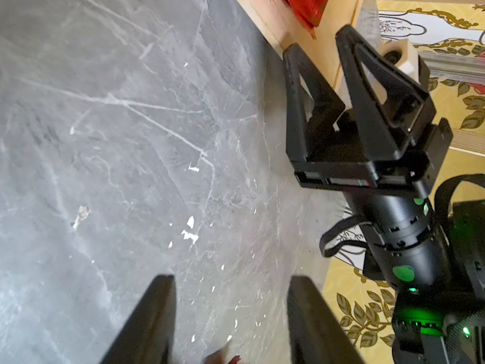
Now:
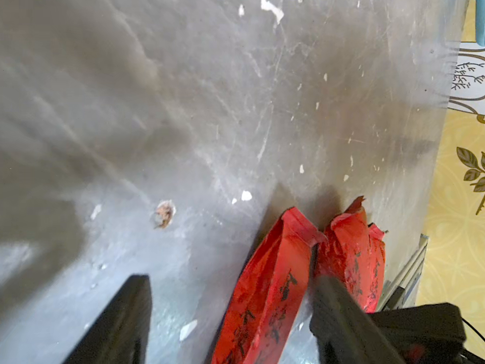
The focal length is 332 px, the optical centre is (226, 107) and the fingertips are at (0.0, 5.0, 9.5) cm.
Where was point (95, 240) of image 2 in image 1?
out of view
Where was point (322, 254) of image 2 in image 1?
out of view
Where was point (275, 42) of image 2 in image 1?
[189, 256]
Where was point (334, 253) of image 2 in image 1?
out of view
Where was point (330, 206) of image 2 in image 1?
[213, 363]
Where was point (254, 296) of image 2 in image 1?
out of view
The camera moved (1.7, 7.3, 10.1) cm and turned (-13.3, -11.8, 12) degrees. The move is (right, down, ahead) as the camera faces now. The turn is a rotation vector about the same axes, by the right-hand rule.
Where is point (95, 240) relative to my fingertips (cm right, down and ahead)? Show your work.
Match in image 1: out of view, so can't triangulate
Estimated depth ≈ 10.6 cm
Right of the camera ≈ -4.2 cm
Down from the camera ≈ 4.0 cm
From the fingertips = (right, down, depth) - fingertips = (-4.2, 4.0, 10.6) - (0.0, 5.0, 9.5) = (-4.2, -1.0, 1.1) cm
Is that point where the fingertips would close? maybe
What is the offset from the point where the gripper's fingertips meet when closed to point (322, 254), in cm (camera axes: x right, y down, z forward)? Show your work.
Match in image 1: out of view, so can't triangulate
Estimated depth ≈ 23.2 cm
Right of the camera ≈ 6.7 cm
Down from the camera ≈ 9.6 cm
From the fingertips = (right, down, depth) - fingertips = (6.7, 9.6, 23.2) - (0.0, 5.0, 9.5) = (6.7, 4.6, 13.7) cm
Is that point where the fingertips would close? no
